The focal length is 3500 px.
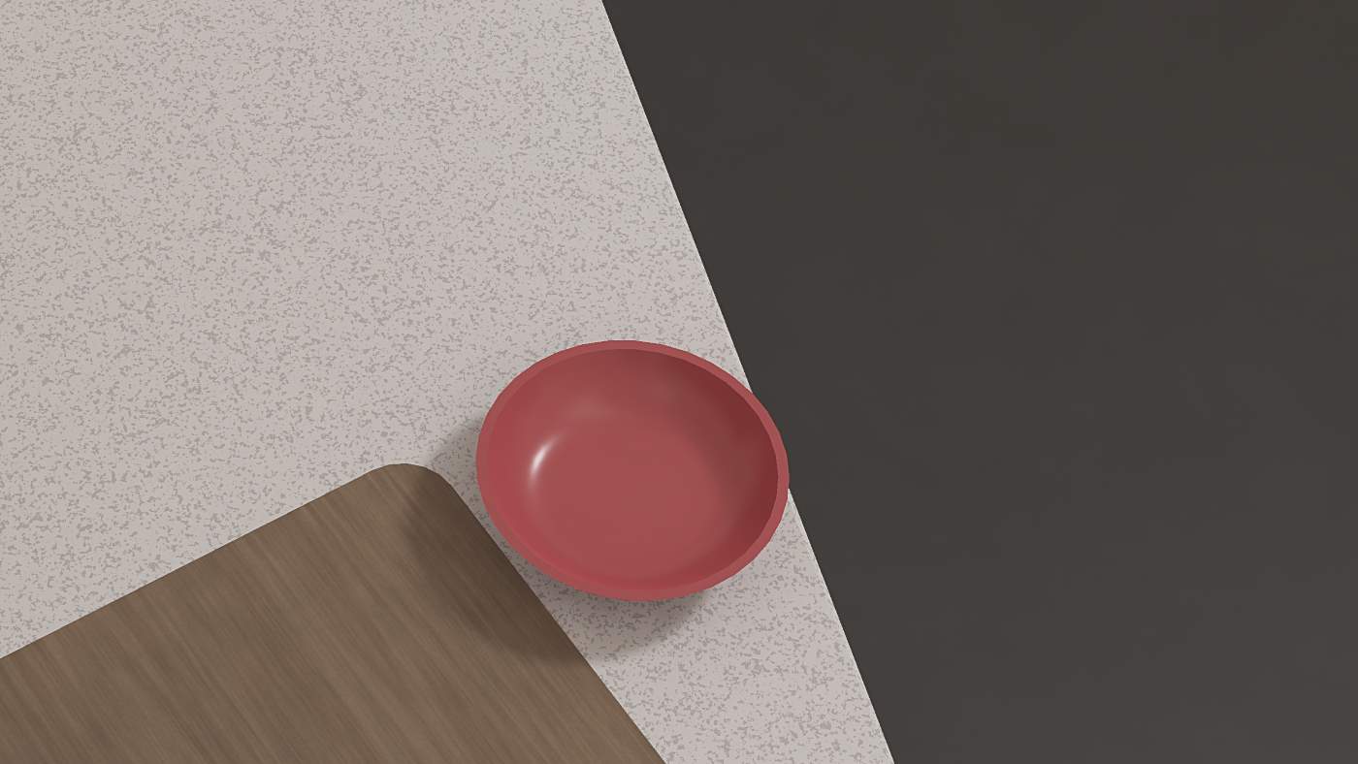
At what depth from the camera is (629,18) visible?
1934mm

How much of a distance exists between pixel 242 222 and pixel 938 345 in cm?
87.0

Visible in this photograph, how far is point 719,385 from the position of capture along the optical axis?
3.150ft

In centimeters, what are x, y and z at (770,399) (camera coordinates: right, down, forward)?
(4.7, 0.9, 179.3)

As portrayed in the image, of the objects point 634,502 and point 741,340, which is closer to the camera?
point 634,502

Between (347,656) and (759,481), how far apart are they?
0.122m

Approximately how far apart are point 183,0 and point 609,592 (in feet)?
0.811

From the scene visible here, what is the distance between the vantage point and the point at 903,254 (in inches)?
73.16

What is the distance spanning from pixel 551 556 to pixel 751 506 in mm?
57

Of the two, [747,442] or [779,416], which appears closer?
[747,442]

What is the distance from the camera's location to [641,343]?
96.3 cm

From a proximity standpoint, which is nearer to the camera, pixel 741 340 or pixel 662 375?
pixel 662 375

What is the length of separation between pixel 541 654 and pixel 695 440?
0.080m

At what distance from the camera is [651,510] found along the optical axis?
3.113 ft

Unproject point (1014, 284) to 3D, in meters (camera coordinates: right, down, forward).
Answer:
(0.177, -0.052, 1.855)

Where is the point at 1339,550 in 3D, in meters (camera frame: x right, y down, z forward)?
(0.335, 0.085, 1.777)

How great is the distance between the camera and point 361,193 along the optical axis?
1007 millimetres

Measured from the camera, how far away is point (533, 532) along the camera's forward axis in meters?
0.937

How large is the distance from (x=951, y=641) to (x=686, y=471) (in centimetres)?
78.1

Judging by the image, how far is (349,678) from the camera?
2.994 ft

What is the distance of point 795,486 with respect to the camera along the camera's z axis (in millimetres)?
1764
